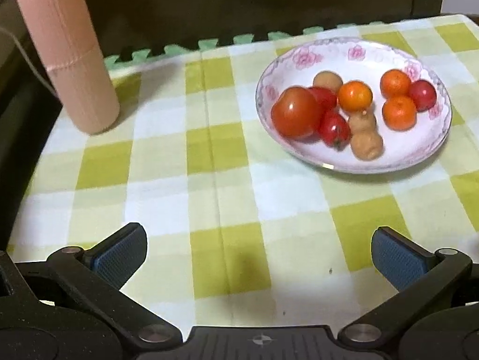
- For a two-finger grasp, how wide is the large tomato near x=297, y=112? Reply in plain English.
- Roughly 0.042 metres.
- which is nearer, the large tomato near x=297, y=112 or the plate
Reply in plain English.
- That would be the large tomato.
